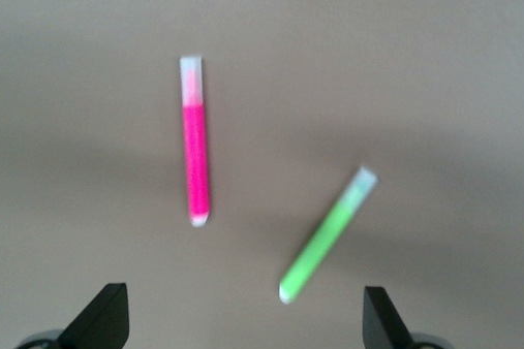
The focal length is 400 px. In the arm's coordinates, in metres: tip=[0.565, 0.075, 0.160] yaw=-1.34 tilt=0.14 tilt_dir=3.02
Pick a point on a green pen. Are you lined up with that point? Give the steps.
Green pen: pixel (355, 194)
Going straight down, the gripper lands at: (270, 175)
Error right in the picture ≈ 0.067 m
Error up in the picture ≈ -0.013 m
Picture right, in the arm's axes = (cos(yaw), sin(yaw)) = (cos(-1.34), sin(-1.34)) = (0.229, -0.973)
Picture up, in the arm's axes = (-sin(yaw), cos(yaw)) = (0.973, 0.229)
Move = error right × picture right + error up × picture up = 0.067 × (0.229, -0.973) + (-0.013) × (0.973, 0.229) = (0.003, -0.068) m
Target = tip + move = (0.565, 0.075) + (0.003, -0.068) = (0.568, 0.007) m
Distance to move = √(0.003² + (-0.068)²) = 0.068 m
Lined up (within 0.02 m)? 0.068 ≥ 0.02, so no
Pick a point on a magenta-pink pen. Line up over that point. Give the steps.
Magenta-pink pen: pixel (192, 63)
Going straight down, the gripper lands at: (270, 175)
Error right in the picture ≈ -0.056 m
Error up in the picture ≈ 0.089 m
Picture right, in the arm's axes = (cos(yaw), sin(yaw)) = (cos(-1.34), sin(-1.34)) = (0.229, -0.973)
Picture up, in the arm's axes = (-sin(yaw), cos(yaw)) = (0.973, 0.229)
Move = error right × picture right + error up × picture up = -0.056 × (0.229, -0.973) + 0.089 × (0.973, 0.229) = (0.074, 0.075) m
Target = tip + move = (0.565, 0.075) + (0.074, 0.075) = (0.639, 0.150) m
Distance to move = √(0.074² + 0.075²) = 0.105 m
Lined up already (within 0.02 m)? 0.105 ≥ 0.02, so no
